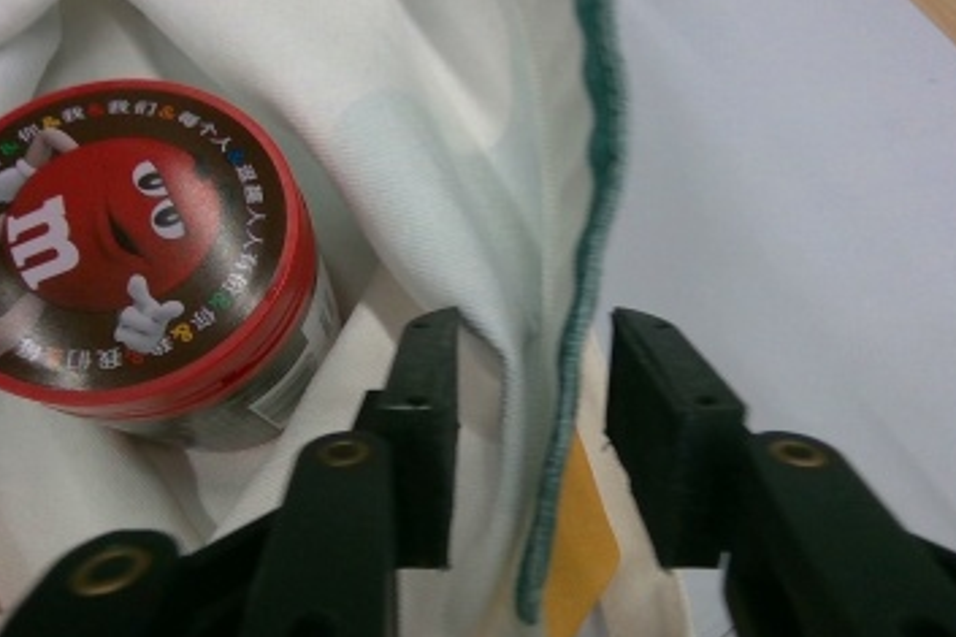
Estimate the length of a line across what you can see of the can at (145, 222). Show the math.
Real span ≈ 6.4 cm
Opposite edges: (80, 417), (190, 88)
Span in the image = √((190 − 80)² + (417 − 88)²) = 347 px
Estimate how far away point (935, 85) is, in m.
0.24
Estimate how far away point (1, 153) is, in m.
0.10
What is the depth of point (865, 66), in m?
0.24
